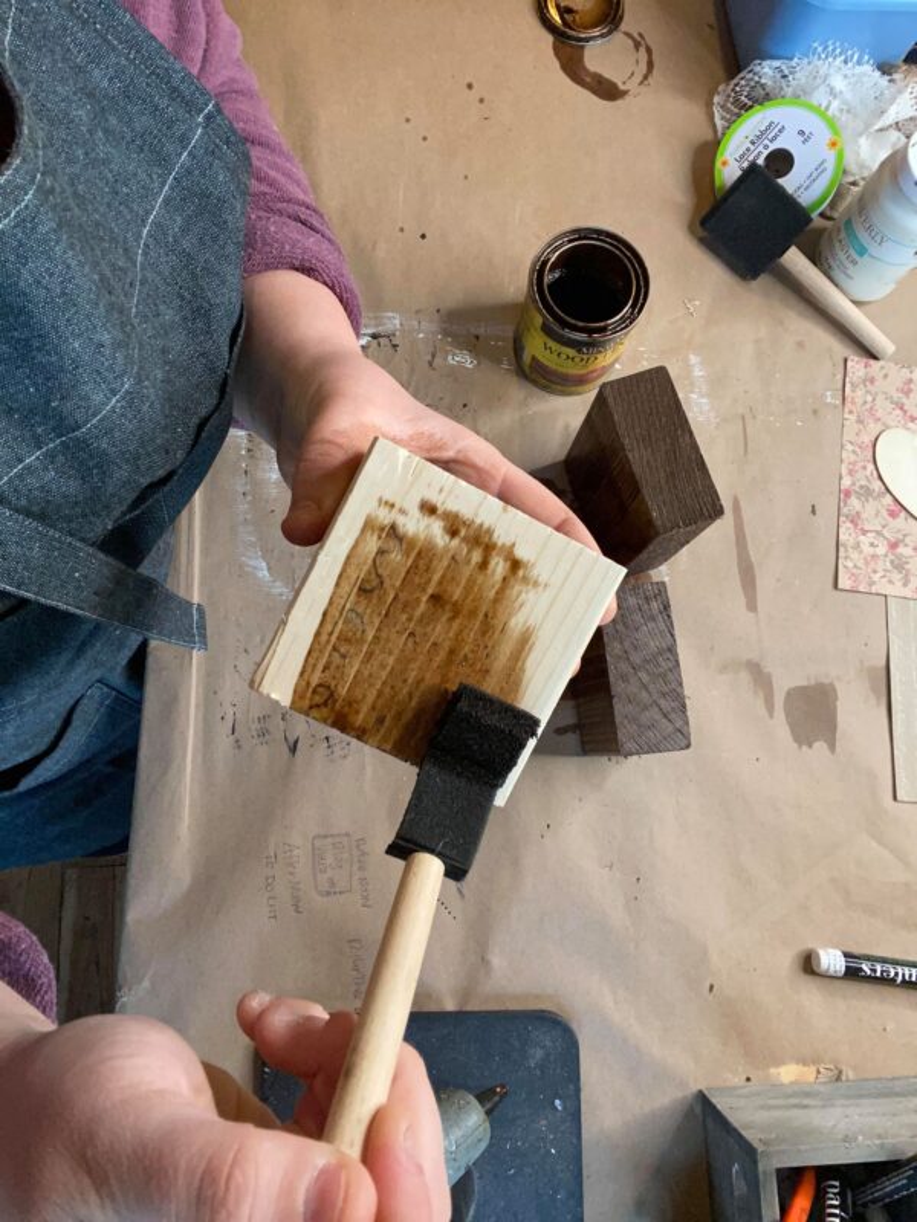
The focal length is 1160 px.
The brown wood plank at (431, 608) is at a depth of 0.348 metres.
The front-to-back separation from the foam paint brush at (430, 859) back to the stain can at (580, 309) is 0.188 metres.
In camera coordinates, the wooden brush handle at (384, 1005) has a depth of 0.301 metres.
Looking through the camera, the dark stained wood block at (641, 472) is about 0.463 metres away.
